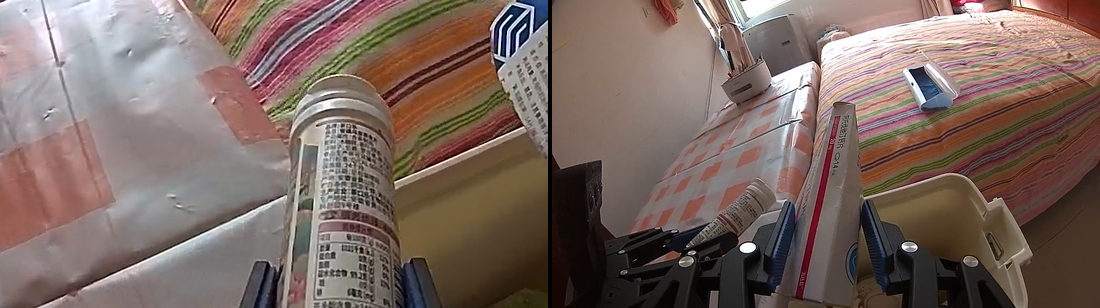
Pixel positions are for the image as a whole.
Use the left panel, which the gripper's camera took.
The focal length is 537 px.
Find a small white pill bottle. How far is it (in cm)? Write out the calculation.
Location: (340, 245)
Opposite edges: (282, 266), (400, 266)
Apparent size = 400 - 282 = 118 px
Actual size ≈ 2.5 cm
Distance from the camera = focal length · actual size / apparent size = 537 · 2.5 / 118 = 11.4 cm
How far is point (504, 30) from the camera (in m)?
0.185
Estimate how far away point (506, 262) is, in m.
0.261
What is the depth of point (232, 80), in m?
0.253
